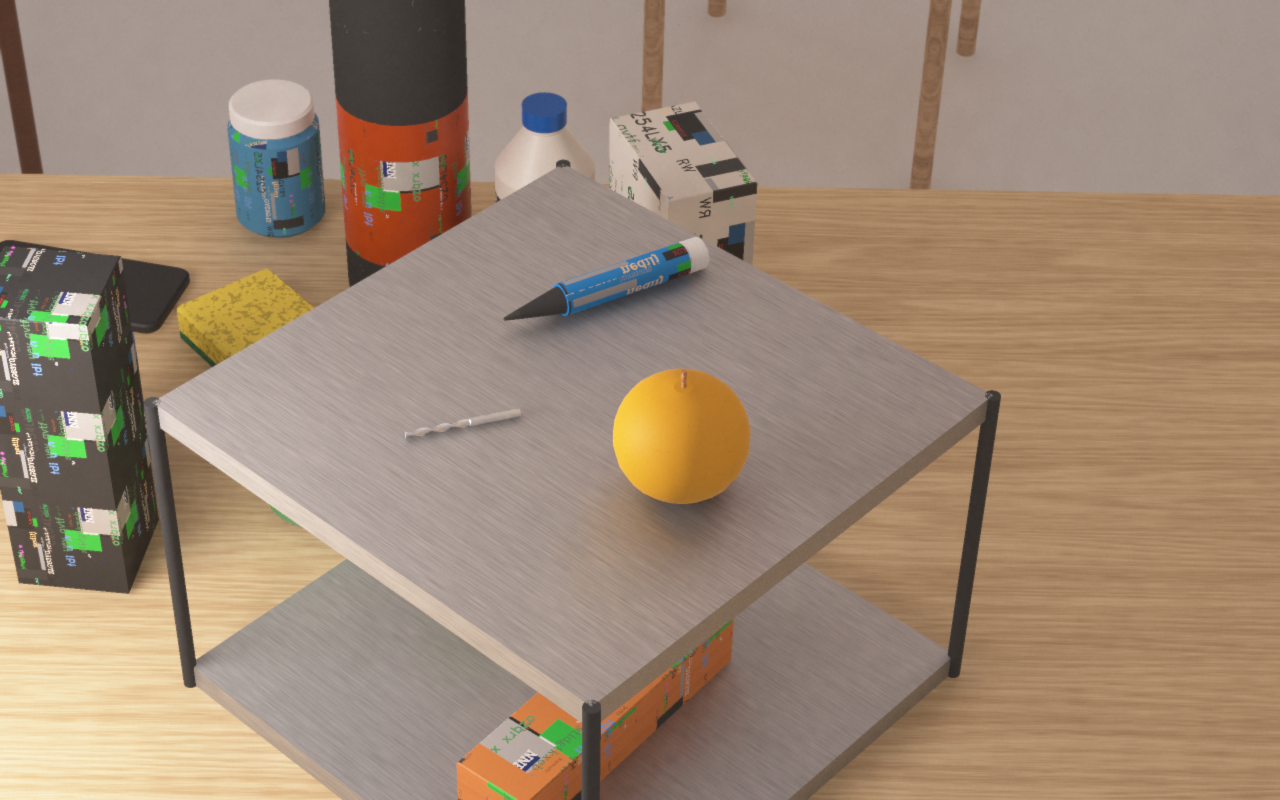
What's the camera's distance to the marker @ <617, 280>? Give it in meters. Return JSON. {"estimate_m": 1.33}
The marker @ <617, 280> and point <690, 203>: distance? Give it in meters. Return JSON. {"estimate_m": 0.19}
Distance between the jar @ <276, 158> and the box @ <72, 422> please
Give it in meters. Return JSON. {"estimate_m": 0.37}
